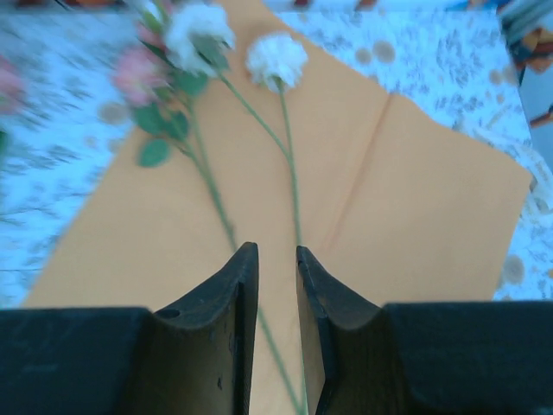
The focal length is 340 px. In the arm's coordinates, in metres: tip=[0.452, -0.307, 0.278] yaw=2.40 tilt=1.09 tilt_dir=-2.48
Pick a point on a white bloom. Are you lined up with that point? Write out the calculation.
White bloom: at (275, 58)
Spot straight below the gripper: (208, 266)
Error right in the image ≈ 0.063 m
Error up in the image ≈ 0.251 m
Image right, in the arm's axes = (cos(yaw), sin(yaw)) = (cos(2.40), sin(2.40)) = (-0.737, 0.675)
Image up, in the arm's axes = (-sin(yaw), cos(yaw)) = (-0.675, -0.737)
Move = error right × image right + error up × image up = 0.063 × (-0.737, 0.675) + 0.251 × (-0.675, -0.737) = (-0.216, -0.142) m
Goal = tip + move = (0.452, -0.307) + (-0.216, -0.142) = (0.236, -0.449) m
Length of the move = √((-0.216)² + (-0.142)²) = 0.258 m
Lined up (within 0.02 m)? 0.258 ≥ 0.02, so no
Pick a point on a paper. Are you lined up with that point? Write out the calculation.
Paper: at (411, 205)
Spot straight below the gripper: (208, 266)
Error right in the image ≈ 0.289 m
Error up in the image ≈ 0.092 m
Image right, in the arm's axes = (cos(yaw), sin(yaw)) = (cos(2.40), sin(2.40)) = (-0.737, 0.675)
Image up, in the arm's axes = (-sin(yaw), cos(yaw)) = (-0.675, -0.737)
Move = error right × image right + error up × image up = 0.289 × (-0.737, 0.675) + 0.092 × (-0.675, -0.737) = (-0.275, 0.127) m
Goal = tip + move = (0.452, -0.307) + (-0.275, 0.127) = (0.177, -0.180) m
Length of the move = √((-0.275)² + 0.127²) = 0.303 m
Lined up (within 0.02 m)? 0.303 ≥ 0.02, so no
